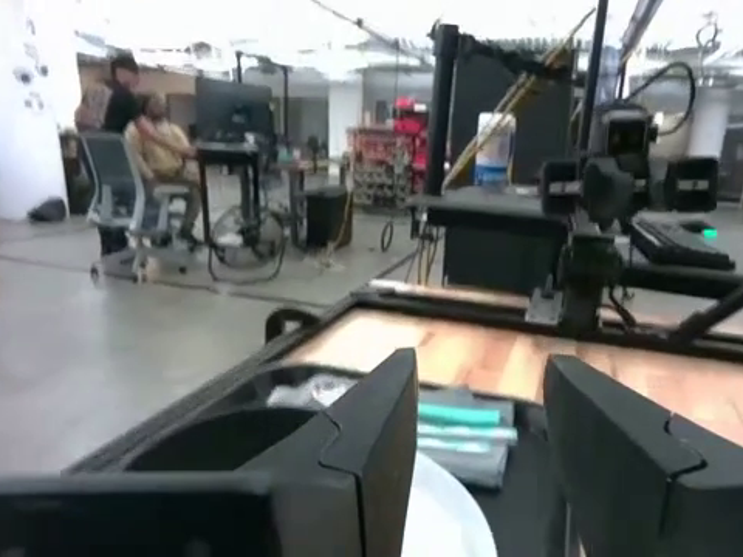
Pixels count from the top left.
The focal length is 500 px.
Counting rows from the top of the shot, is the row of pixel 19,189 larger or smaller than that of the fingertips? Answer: smaller
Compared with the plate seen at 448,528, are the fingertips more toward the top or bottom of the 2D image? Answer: top
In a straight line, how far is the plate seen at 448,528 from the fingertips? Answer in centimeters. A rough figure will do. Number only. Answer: 27
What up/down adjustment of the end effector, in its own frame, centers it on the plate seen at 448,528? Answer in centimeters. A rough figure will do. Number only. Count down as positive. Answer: 21
